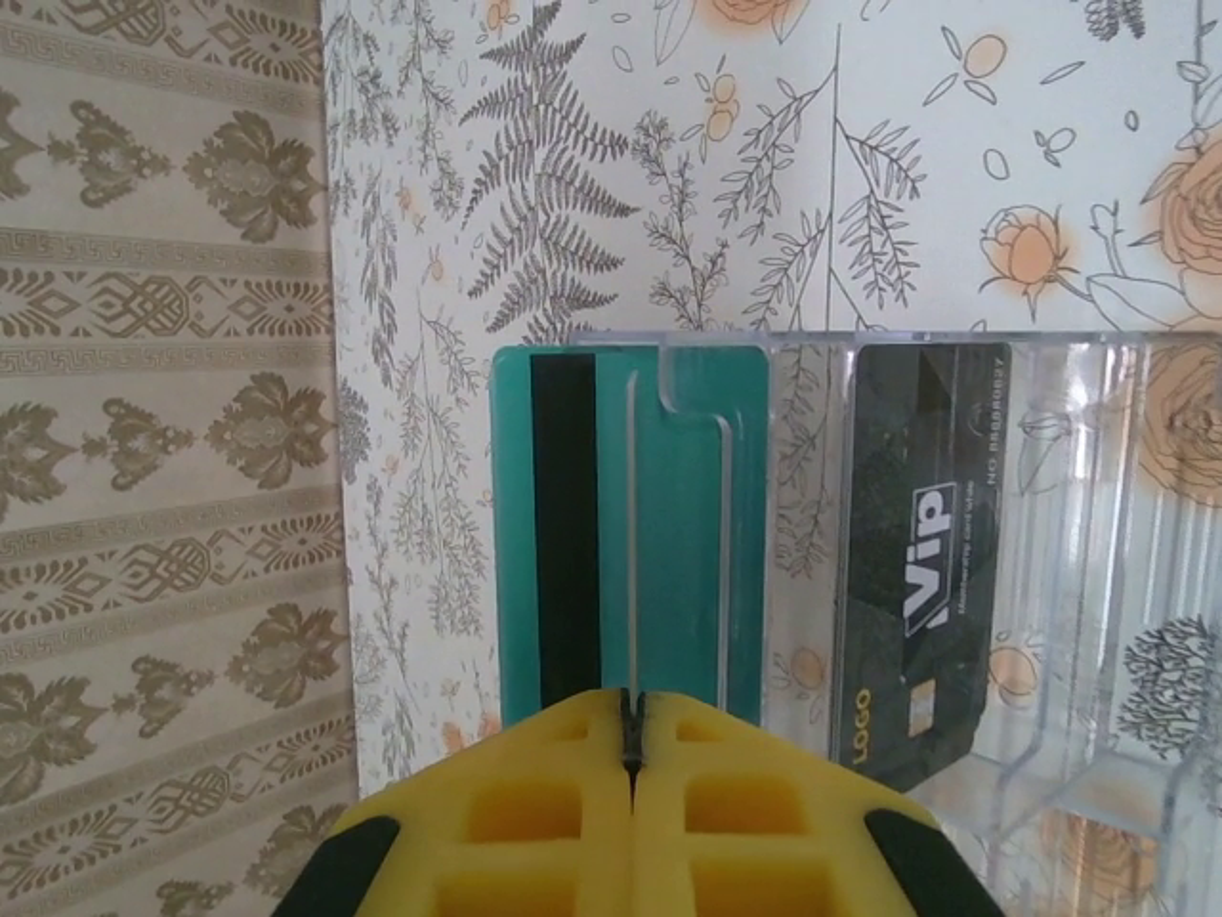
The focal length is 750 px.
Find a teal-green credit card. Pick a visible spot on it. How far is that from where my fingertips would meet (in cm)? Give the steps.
Where the fingertips would meet: pixel (631, 732), depth: about 9.4 cm
Teal-green credit card: pixel (631, 449), depth: about 14.5 cm
Forward = object depth - fingertip depth = 14.5 - 9.4 = 5.1 cm
Right of the fingertips: about 0.1 cm
Down from the fingertips: about -3.6 cm
Straight-line distance = sqrt(forward^2 + right^2 + down^2) = sqrt(5.1^2 + 0.1^2 + (-3.6)^2) = 6.2 cm
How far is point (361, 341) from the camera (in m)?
0.395
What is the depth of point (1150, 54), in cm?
15.5
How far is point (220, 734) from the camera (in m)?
0.438
